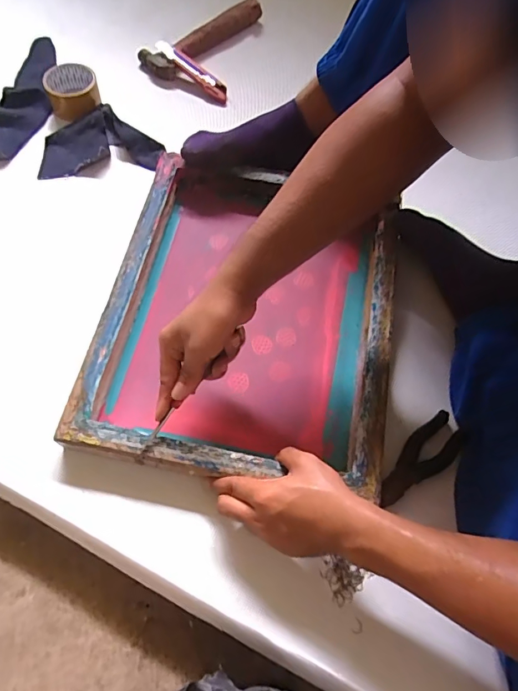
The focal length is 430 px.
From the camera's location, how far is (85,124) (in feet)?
2.267

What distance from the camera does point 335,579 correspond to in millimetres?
456

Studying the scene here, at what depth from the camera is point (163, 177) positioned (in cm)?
63.0

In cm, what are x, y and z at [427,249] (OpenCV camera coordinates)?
(21.8, -12.5, 59.5)

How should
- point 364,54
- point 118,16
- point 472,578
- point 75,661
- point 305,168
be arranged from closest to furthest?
point 472,578 < point 305,168 < point 75,661 < point 364,54 < point 118,16

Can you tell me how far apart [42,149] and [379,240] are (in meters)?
0.530

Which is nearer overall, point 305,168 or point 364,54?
point 305,168

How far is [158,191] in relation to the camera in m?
0.614

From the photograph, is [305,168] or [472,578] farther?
[305,168]

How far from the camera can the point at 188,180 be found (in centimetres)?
63.5

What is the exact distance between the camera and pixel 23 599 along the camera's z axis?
0.478 m

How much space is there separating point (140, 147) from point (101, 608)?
0.646m

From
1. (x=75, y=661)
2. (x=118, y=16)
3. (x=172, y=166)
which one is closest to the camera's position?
(x=75, y=661)

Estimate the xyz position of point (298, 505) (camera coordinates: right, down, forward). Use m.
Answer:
(0.035, 0.152, 0.406)

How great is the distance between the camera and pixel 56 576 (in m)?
0.487

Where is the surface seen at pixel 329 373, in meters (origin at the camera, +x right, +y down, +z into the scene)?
(0.088, 0.038, 0.568)

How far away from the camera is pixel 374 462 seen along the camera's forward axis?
1.573 feet

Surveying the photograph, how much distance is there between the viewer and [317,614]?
44.2cm

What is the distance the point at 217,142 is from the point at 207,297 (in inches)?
12.48

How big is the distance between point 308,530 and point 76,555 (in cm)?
29.0

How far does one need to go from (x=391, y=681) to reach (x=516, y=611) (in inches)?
6.68

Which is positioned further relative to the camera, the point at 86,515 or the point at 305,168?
the point at 86,515

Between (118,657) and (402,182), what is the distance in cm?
58.9
